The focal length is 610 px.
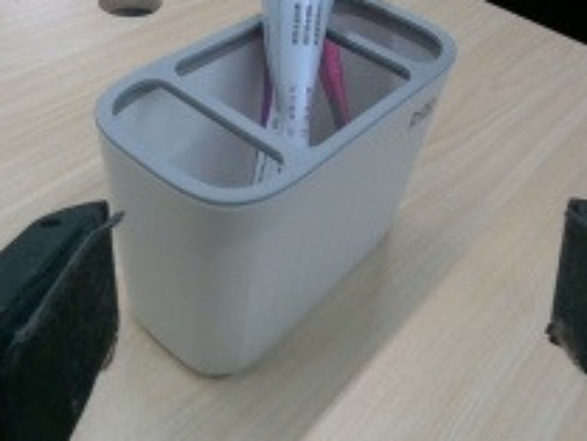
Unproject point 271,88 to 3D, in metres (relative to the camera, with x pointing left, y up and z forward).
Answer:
(0.010, 0.056, 0.257)

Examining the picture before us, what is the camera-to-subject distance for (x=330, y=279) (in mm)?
284

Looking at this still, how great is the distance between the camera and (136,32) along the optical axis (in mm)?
447

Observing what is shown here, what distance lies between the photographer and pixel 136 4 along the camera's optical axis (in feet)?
1.65

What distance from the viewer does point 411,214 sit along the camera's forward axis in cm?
34.8

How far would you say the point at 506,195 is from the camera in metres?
0.37

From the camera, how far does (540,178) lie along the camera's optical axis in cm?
38.5

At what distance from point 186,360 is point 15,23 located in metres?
0.31

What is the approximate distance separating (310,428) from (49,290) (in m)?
0.20

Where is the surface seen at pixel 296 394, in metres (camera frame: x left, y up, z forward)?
(-0.001, -0.074, 0.262)

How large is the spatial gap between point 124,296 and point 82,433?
66 millimetres

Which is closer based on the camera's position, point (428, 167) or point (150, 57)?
point (428, 167)

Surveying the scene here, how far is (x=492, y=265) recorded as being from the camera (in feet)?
1.08

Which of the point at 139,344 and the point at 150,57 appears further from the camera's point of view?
the point at 150,57

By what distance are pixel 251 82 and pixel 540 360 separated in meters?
0.19

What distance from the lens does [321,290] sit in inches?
11.12

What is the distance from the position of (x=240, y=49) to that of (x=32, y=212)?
0.481 ft

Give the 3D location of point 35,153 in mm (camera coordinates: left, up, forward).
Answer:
(148, 39, 346)

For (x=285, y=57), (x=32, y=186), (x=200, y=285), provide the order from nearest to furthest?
(x=200, y=285) → (x=285, y=57) → (x=32, y=186)

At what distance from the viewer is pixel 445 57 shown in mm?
248

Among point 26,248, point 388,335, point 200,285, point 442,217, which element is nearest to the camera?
point 26,248

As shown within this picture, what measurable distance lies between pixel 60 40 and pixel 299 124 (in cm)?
26.8

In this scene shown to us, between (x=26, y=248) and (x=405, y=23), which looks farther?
(x=405, y=23)
